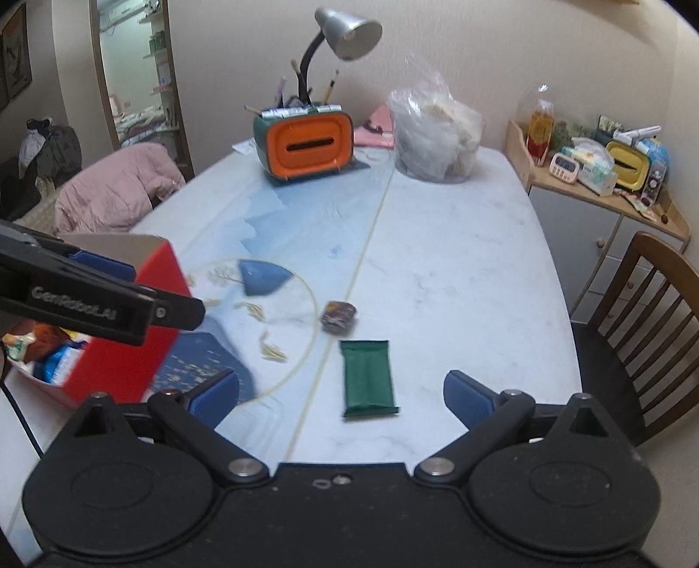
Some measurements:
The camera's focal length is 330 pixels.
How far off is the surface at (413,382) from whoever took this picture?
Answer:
320 mm
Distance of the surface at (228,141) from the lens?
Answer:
1139 mm
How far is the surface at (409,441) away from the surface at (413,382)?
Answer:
66 mm
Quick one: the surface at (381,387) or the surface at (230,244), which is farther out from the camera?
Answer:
the surface at (230,244)
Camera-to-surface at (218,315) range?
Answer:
389 mm
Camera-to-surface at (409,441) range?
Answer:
274 mm
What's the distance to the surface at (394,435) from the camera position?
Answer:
280 mm
